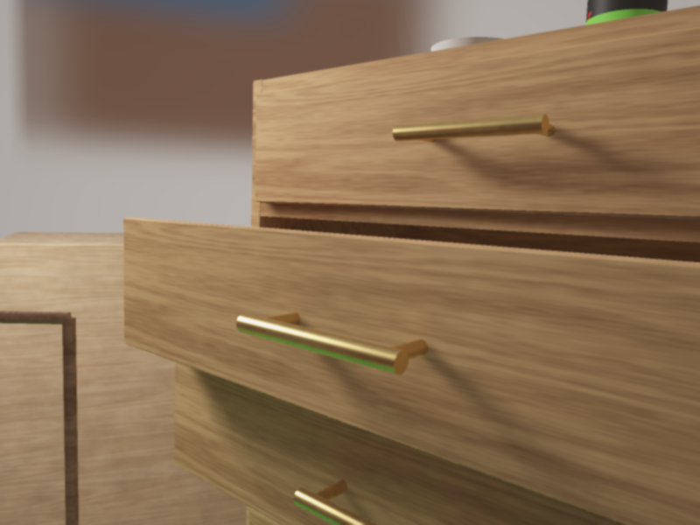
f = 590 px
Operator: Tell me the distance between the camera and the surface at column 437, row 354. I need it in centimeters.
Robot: The z-distance from the camera to the surface at column 437, row 354 is 27.8 centimeters.
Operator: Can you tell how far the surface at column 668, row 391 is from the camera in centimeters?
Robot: Relative to the camera, the surface at column 668, row 391 sits at a depth of 21.3 centimeters.
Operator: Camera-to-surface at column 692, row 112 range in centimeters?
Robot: In camera coordinates, the surface at column 692, row 112 has a depth of 32.0 centimeters.
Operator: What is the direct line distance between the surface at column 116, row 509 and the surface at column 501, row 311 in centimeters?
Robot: The direct distance between the surface at column 116, row 509 and the surface at column 501, row 311 works out to 157.9 centimeters.
